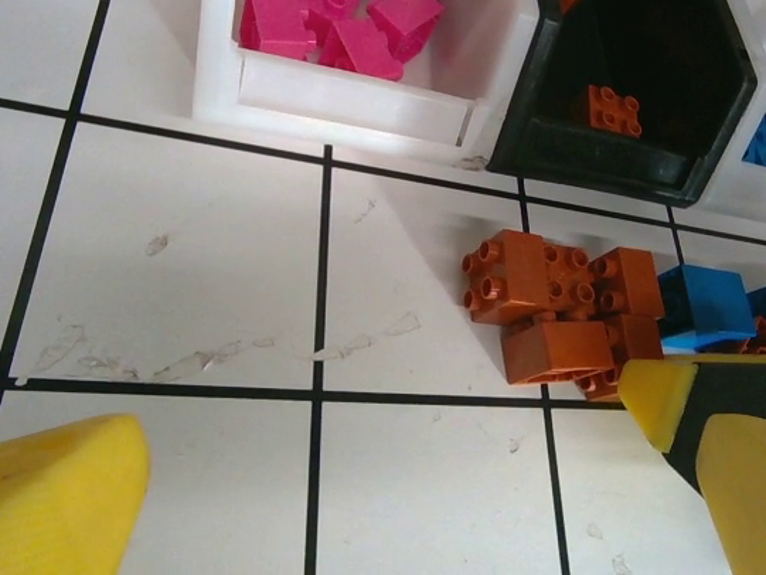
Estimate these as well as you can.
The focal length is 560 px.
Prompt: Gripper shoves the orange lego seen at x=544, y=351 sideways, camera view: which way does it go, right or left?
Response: right

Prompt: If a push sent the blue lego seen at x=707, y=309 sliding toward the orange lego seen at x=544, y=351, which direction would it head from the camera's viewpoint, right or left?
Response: left

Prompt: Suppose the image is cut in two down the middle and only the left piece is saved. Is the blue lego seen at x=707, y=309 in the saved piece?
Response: no

